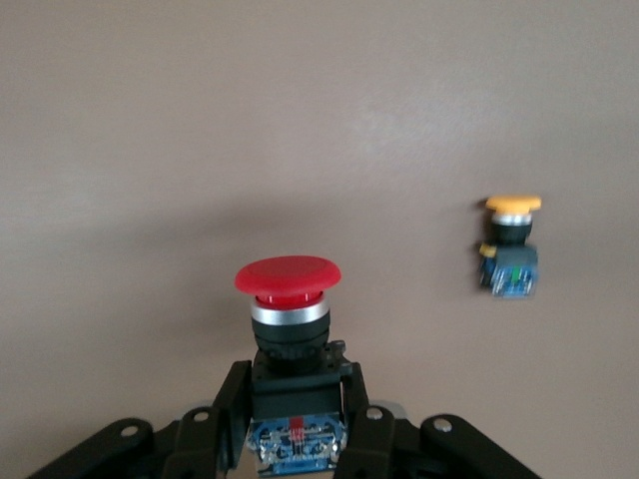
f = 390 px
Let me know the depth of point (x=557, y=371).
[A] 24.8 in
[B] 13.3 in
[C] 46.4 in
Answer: B
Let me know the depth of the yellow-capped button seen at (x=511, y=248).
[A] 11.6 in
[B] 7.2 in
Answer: A
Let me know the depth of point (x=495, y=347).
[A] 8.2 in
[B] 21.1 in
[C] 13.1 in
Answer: C
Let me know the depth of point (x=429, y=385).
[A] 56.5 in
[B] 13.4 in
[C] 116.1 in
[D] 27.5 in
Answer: B
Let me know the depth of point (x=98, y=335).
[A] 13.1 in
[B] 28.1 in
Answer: A
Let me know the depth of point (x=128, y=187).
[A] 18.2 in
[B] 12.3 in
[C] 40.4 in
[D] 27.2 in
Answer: B
